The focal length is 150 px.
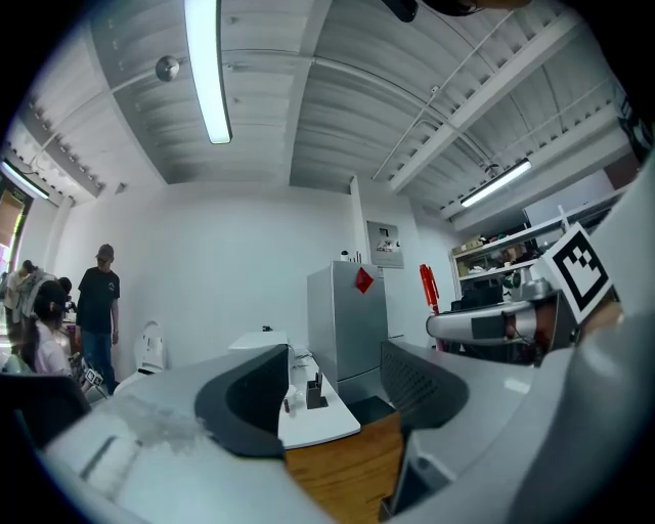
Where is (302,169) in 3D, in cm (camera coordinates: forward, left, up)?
(175.0, 34.7, 119.2)

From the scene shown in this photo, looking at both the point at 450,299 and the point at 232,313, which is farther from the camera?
the point at 450,299

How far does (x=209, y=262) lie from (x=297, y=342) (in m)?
1.167

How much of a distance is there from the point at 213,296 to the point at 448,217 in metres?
3.887

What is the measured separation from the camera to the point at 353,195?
1.921 meters

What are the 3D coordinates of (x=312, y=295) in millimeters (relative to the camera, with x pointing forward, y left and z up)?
(1314, 150, -271)

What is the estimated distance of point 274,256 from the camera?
4.940ft

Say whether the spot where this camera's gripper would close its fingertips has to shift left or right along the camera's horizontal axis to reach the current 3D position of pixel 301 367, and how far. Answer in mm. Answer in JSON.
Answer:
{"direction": "left", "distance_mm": 204}

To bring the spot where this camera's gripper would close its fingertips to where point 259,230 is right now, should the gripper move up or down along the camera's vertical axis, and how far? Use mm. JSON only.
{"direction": "up", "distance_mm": 403}

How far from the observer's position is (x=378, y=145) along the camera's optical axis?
4.703ft

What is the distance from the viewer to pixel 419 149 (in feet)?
4.623

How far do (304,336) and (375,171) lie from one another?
213.3 cm

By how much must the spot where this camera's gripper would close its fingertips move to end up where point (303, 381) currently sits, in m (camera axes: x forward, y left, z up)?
(0.643, 0.160, -0.618)

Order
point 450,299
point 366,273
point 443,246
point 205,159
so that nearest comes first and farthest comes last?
point 366,273 < point 205,159 < point 450,299 < point 443,246

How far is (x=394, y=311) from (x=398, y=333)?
0.242 meters

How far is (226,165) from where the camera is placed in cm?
149.5

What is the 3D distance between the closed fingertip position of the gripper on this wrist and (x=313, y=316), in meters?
1.225

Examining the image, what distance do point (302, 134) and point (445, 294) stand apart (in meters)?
2.934

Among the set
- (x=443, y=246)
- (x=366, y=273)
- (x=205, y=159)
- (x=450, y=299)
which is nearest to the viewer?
(x=366, y=273)

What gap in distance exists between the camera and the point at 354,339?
38.63 inches

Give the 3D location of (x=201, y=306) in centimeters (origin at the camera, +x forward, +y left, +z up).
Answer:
(118.8, 122.1, -40.4)

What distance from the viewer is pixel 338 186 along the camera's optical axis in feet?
6.558

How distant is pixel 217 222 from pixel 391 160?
2.139 meters

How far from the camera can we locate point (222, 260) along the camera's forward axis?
4.414 ft

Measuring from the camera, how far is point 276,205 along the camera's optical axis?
1645 millimetres

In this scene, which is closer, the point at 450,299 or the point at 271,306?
the point at 271,306
